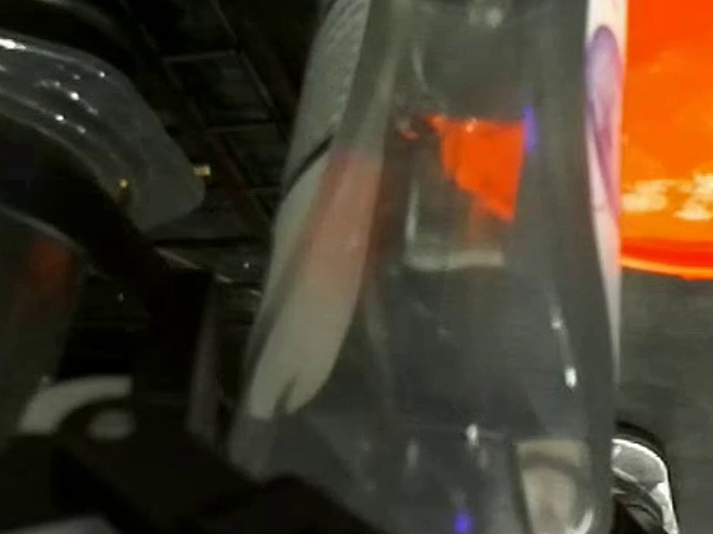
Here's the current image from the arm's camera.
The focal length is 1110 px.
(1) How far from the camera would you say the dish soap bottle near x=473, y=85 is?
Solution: 6 inches
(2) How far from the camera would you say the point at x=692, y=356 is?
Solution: 18 inches
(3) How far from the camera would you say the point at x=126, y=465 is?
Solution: 4 inches
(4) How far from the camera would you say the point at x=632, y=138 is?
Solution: 13 inches
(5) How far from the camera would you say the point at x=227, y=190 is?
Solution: 11 inches
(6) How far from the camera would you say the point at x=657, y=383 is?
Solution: 19 inches
